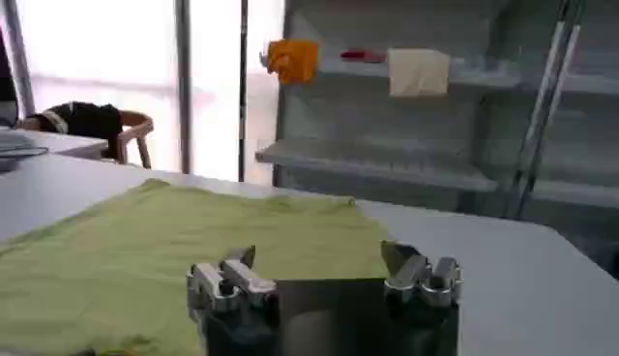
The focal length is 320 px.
**distance from camera to the shirt located at (164, 252)?**
I'd say 0.426 m.

**Say how much deeper pixel (198, 137) sits than pixel (142, 228).**
Around 1.526 m deeper.

**Depth reading at pixel (335, 47)?**
Somewhere near 1.491 m.

**Which of pixel (299, 193) and pixel (202, 133) is the camera farther from?**
That would be pixel (202, 133).

**How far is pixel (135, 105) from me, looking through this camera?**
Around 2.072 m.

